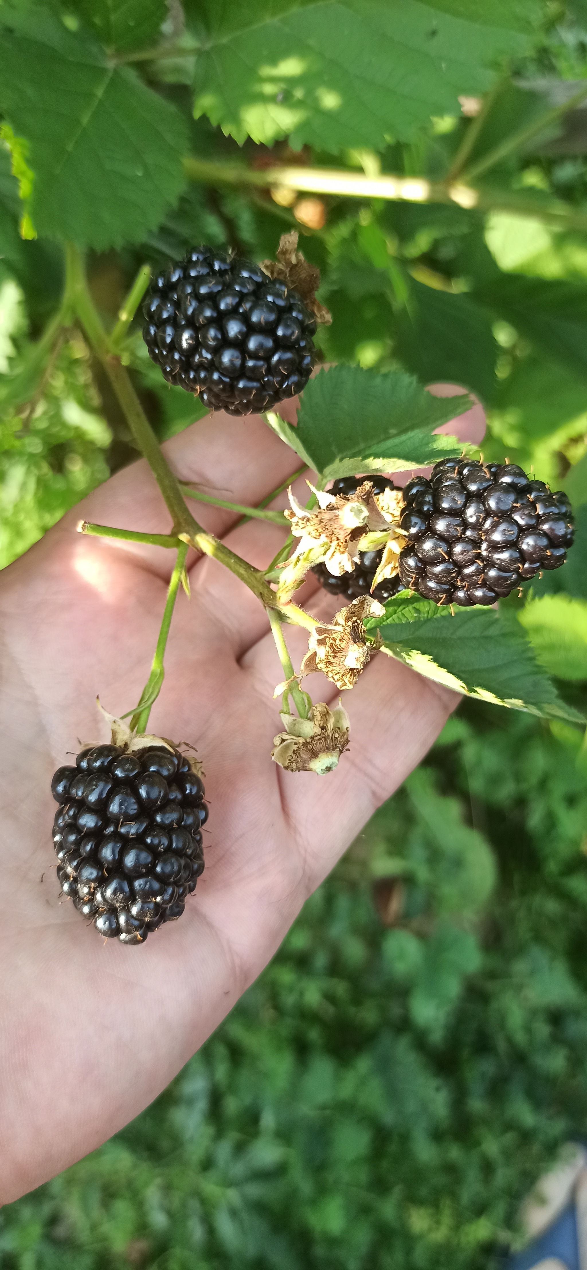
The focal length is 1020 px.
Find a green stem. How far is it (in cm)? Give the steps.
Position in the image: (150, 442)
Endpoints: (66, 248), (303, 625)
Apparent size = √((303 − 66)² + (625 − 248)²) = 445 px
True size ≈ 7.8 cm
Depth = focal length × true size ÷ apparent size = 1020 × 7.8 ÷ 445 = 17.9 cm
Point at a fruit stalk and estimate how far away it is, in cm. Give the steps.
Position in the image: (159, 649)
Endpoints: (139, 730), (184, 543)
Apparent size = √((184 − 139)² + (730 − 543)²) = 192 px
True size ≈ 2.9 cm
Depth = focal length × true size ÷ apparent size = 1020 × 2.9 ÷ 192 = 15.4 cm
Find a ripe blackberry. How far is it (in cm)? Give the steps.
Position in the image: (130, 834)
Endpoints: (127, 941), (135, 743)
Apparent size = √((135 − 127)² + (941 − 743)²) = 198 px
True size ≈ 2.9 cm
Depth = focal length × true size ÷ apparent size = 1020 × 2.9 ÷ 198 = 14.9 cm
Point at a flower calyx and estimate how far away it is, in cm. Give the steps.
Position in the image: (342, 532)
Endpoints: (282, 567), (403, 504)
Apparent size = √((403 − 282)² + (567 − 504)²) = 136 px
True size ≈ 1.8 cm
Depth = focal length × true size ÷ apparent size = 1020 × 1.8 ÷ 136 = 13.5 cm
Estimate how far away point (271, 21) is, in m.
0.158
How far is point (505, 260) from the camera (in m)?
0.224
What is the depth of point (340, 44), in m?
0.157
